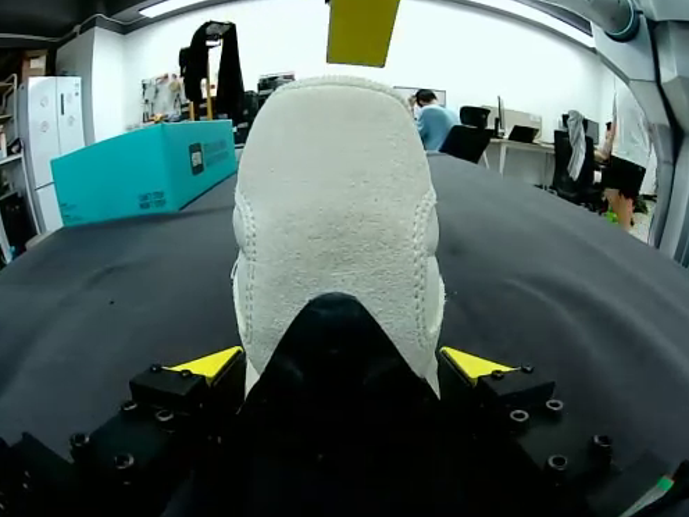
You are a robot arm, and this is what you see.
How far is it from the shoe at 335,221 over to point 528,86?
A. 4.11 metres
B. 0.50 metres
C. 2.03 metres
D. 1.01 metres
A
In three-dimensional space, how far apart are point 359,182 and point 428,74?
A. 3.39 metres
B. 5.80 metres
A
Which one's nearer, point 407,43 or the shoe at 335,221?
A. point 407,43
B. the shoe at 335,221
B
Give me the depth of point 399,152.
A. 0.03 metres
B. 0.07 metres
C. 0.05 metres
B
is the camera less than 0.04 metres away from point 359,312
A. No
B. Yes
A
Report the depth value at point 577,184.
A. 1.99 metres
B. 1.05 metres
A
